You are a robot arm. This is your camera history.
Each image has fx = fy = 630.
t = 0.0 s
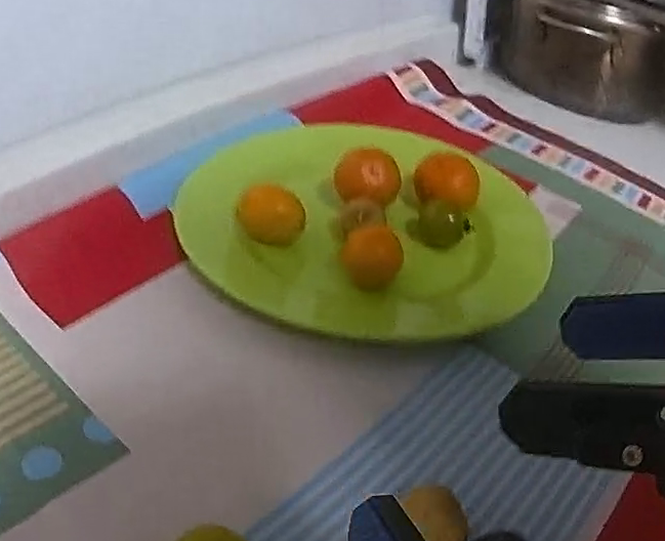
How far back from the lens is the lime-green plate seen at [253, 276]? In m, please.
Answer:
0.303 m from the camera.
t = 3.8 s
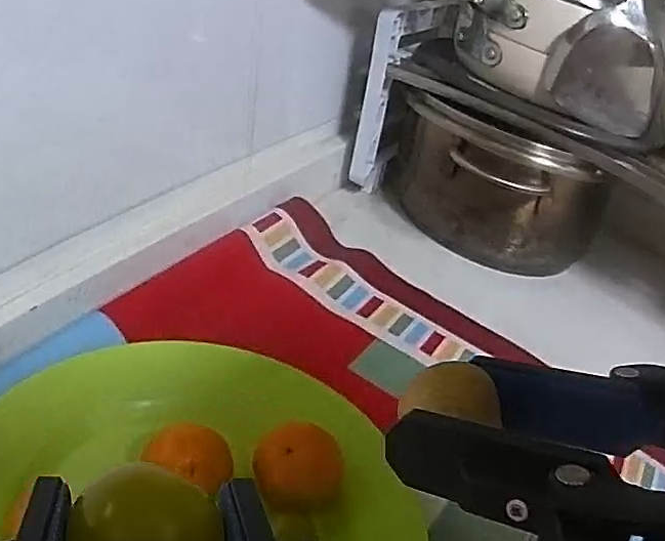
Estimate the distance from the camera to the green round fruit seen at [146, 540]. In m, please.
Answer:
The depth is 0.092 m.
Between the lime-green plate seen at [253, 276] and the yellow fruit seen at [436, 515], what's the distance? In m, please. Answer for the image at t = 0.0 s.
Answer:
About 0.150 m, straight-line.
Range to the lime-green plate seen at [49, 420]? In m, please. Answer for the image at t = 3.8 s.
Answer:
The lime-green plate seen at [49, 420] sits about 0.265 m away.
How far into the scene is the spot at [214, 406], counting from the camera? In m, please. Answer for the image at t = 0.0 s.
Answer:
About 0.254 m from the camera.
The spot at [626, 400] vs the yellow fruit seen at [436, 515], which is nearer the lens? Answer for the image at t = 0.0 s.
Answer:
That's the spot at [626, 400].
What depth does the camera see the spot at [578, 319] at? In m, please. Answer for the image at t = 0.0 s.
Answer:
Looks like 0.177 m.
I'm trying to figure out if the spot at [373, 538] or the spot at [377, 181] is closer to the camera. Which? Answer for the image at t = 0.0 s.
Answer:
It's the spot at [373, 538].
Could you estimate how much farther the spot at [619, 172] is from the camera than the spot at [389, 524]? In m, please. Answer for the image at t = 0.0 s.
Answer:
Roughly 0.379 m.
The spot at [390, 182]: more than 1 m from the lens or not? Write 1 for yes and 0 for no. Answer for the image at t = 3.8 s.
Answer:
0
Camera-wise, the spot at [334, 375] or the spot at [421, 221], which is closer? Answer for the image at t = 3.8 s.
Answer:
The spot at [334, 375] is closer to the camera.
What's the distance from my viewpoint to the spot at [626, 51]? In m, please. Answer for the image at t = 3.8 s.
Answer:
Around 0.399 m.
